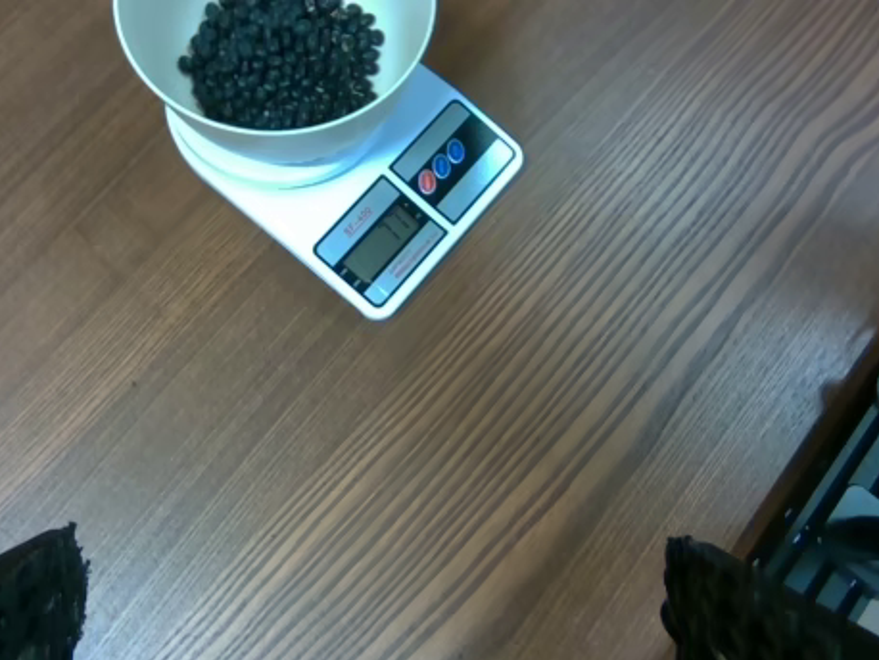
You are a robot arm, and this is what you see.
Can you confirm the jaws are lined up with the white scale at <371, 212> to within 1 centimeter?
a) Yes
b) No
b
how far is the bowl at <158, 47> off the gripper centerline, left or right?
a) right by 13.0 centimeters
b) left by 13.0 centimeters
b
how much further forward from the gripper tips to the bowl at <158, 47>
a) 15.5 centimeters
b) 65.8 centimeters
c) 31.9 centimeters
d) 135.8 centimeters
c
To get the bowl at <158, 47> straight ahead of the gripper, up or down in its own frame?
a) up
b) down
a
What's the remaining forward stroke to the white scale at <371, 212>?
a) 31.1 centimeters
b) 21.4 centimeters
a
